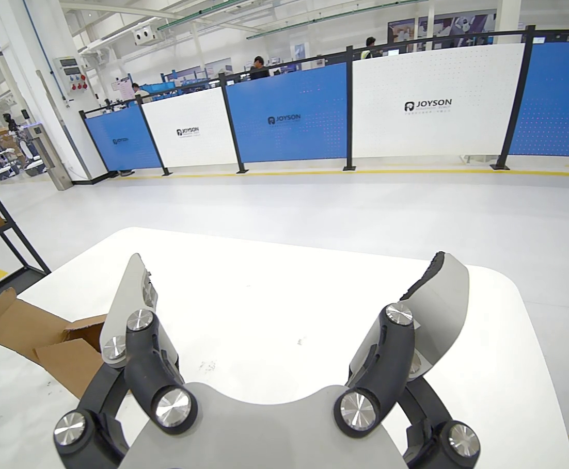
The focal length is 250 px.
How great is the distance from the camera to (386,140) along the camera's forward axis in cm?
254.1

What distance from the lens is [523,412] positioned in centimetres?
24.3

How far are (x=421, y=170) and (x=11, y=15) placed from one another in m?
5.332

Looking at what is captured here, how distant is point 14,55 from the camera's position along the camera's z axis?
3.021 meters

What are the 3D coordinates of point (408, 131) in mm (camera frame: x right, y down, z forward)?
(1172, -982, 2435)

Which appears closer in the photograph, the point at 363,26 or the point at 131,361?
the point at 131,361

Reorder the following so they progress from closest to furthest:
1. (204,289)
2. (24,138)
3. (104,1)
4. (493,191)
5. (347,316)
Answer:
(347,316) → (204,289) → (493,191) → (24,138) → (104,1)

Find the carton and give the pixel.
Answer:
[42,340]

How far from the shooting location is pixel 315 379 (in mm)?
311

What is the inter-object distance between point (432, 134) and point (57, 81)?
4.889 metres

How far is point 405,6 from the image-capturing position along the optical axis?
3492 mm

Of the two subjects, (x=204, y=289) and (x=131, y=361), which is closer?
(x=131, y=361)

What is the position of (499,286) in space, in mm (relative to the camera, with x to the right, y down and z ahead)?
(342, 84, 391)

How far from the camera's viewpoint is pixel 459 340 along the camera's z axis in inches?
12.84

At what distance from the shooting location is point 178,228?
2162mm

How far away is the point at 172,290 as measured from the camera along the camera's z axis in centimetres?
49.5

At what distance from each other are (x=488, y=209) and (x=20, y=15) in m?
5.654

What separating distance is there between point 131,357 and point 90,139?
5031 millimetres
